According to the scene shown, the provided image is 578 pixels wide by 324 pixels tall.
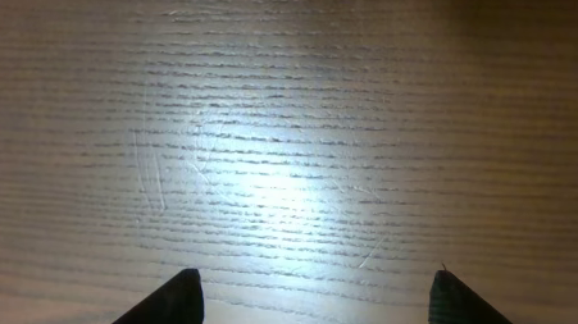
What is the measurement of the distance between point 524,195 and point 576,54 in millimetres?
58

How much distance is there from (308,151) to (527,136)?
8.4cm

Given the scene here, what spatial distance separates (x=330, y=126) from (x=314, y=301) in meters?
0.091

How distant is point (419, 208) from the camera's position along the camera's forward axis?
170mm

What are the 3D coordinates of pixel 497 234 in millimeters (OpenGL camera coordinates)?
(90, -31, -173)

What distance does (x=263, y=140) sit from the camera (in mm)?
162

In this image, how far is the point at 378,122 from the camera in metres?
0.154

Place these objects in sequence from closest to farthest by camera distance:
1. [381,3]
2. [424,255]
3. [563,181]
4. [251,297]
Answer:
[381,3]
[563,181]
[424,255]
[251,297]

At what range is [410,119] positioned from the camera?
0.500 feet

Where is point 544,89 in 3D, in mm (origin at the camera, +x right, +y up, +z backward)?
(92, 26, -142)

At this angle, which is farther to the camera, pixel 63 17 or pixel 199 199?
pixel 199 199

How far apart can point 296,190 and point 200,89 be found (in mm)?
55

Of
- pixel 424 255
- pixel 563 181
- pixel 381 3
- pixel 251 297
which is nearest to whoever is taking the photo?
pixel 381 3

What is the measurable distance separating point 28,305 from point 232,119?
151 mm

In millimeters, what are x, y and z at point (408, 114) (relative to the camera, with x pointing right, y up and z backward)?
(44, 18, -151)

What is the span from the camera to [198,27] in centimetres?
14.4

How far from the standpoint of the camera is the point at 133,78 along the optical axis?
155 millimetres

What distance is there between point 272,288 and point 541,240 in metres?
0.122

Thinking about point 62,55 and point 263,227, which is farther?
point 263,227

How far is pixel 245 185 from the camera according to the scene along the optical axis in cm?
17.3

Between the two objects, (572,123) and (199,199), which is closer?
(572,123)

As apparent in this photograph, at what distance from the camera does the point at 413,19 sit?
0.136m

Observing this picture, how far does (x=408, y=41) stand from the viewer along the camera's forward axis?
0.139 meters
